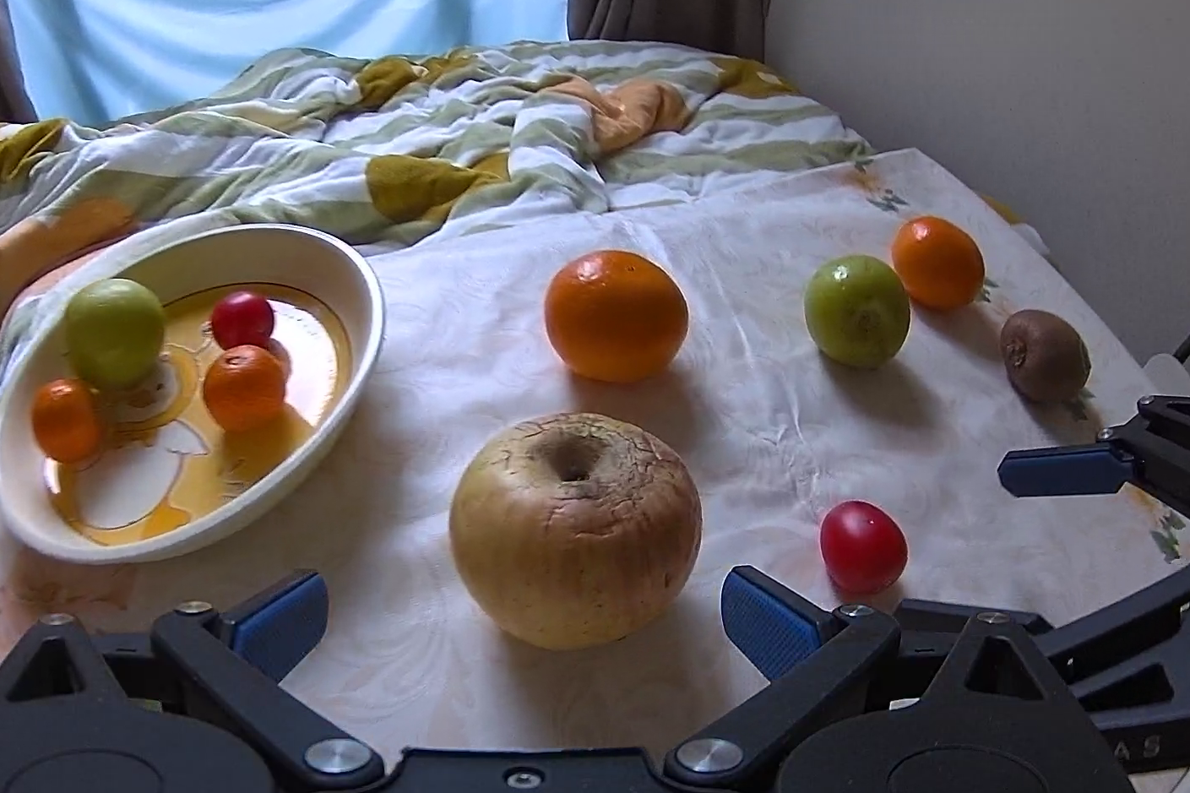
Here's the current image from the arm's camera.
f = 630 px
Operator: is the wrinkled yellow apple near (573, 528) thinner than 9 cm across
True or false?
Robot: true
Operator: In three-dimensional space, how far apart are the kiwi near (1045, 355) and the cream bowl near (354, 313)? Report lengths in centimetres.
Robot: 33 cm
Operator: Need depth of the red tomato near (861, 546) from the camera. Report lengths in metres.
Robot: 0.18 m
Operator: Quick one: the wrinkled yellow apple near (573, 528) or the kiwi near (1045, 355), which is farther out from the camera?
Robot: the kiwi
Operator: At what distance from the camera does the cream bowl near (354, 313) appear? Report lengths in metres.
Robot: 0.26 m
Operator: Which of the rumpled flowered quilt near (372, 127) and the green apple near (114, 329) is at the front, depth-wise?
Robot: the green apple
